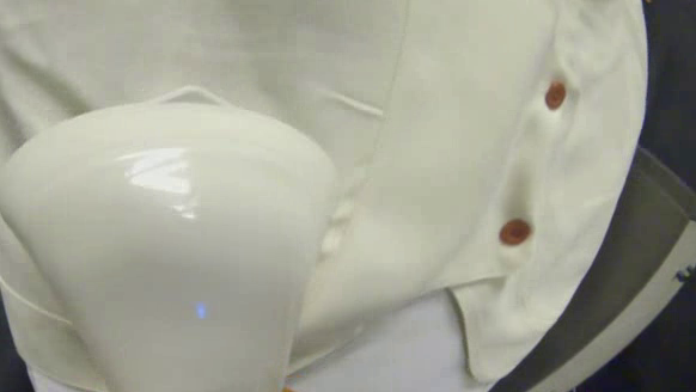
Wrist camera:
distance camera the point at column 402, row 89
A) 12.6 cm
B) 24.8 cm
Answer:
A
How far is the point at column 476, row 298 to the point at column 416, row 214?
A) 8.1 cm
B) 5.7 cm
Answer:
A
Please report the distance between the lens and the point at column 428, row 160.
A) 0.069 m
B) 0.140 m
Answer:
B
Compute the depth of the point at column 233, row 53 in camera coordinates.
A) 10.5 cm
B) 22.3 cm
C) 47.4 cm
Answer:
A
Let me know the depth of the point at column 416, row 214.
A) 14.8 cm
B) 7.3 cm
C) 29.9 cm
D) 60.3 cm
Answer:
A
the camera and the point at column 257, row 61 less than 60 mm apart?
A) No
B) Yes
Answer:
A
